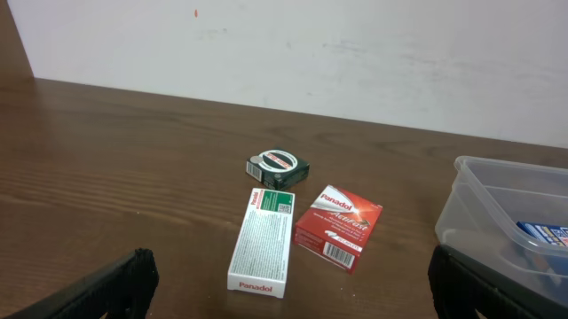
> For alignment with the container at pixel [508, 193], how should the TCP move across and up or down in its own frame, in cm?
In the gripper's own frame, pointing the fingers straight at the container at pixel [508, 193] calls for a shift of 26.5 cm to the right and 11.3 cm down.
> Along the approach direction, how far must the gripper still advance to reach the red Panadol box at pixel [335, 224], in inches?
Looking down the gripper's axis, the fingertips are behind the red Panadol box at pixel [335, 224] by 6.7 in.
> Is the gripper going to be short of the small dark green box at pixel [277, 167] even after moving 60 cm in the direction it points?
no
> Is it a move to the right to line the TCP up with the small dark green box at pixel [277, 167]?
no
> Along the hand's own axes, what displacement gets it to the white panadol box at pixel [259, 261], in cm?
In the gripper's own frame, the offset from the fingertips to the white panadol box at pixel [259, 261] is 2.3 cm to the left, 12.2 cm down and 12.0 cm forward.
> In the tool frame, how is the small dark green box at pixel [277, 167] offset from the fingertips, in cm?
The TCP reaches the small dark green box at pixel [277, 167] after a tool-frame translation of 1.2 cm to the left, 10.4 cm down and 26.8 cm forward.
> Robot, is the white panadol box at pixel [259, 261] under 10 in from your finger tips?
yes
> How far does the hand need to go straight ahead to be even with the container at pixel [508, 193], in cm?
Moving straight along its axis, the tool tip reaches the level of the container at pixel [508, 193] after 21.9 cm.
